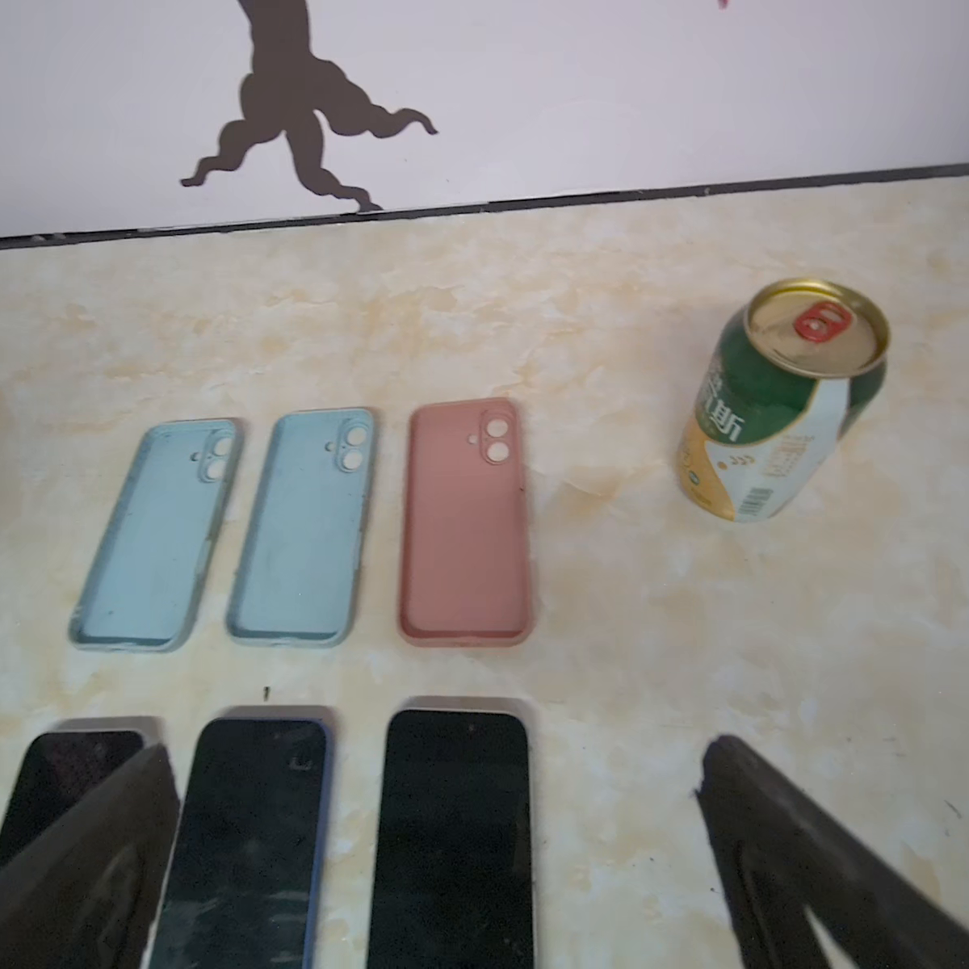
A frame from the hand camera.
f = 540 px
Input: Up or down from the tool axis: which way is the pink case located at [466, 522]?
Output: down
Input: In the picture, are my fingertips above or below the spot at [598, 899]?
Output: above
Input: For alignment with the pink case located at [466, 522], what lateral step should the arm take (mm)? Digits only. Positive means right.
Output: +13
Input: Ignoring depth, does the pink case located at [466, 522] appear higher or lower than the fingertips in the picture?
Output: higher
